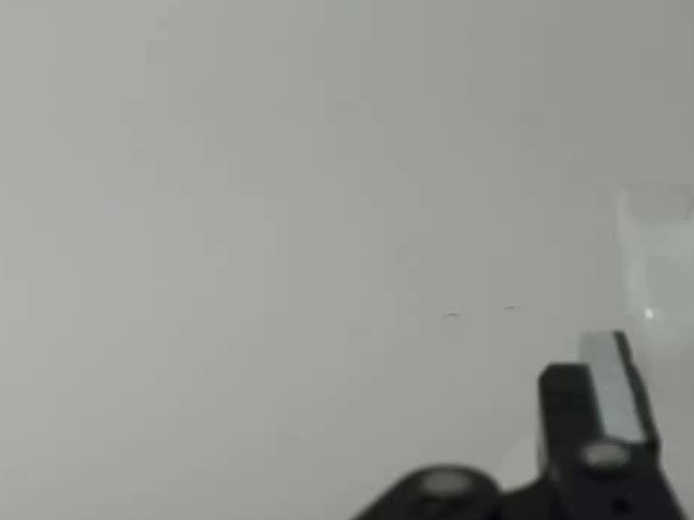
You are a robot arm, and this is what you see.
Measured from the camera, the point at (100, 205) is 80.3 cm away.
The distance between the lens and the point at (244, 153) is 87.2 cm.
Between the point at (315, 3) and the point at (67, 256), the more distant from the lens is the point at (315, 3).
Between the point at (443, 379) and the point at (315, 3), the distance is 33.8 cm.
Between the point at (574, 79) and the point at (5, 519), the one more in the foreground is the point at (5, 519).
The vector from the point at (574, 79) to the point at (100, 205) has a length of 50.4 cm.
